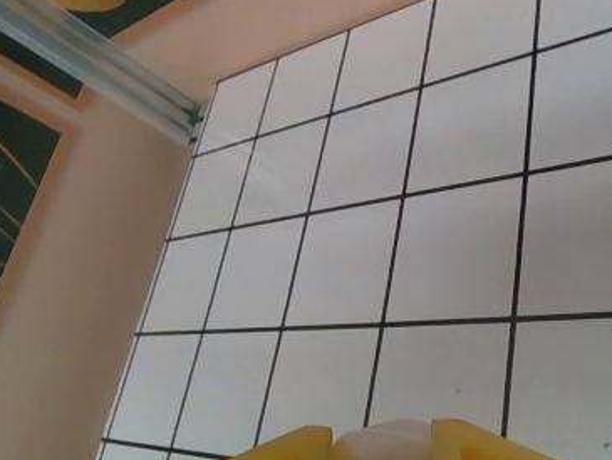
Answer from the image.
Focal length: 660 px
Q1. Determine the distance from the point at column 307, row 128 to the point at column 175, row 388. Measure in inches.
A1. About 10.2 in.

Q2. Is the point at column 314, row 24 more distant from the camera than 60 in?
A2. No.

Q3. If I drew a straight line from the point at column 344, row 415 to the point at column 37, row 311, how long would it be (inches)?
A3. About 14.8 in.

Q4. Tell me the distance from the viewpoint to the point at column 175, row 388. Measure in inches.
A4. About 23.2 in.

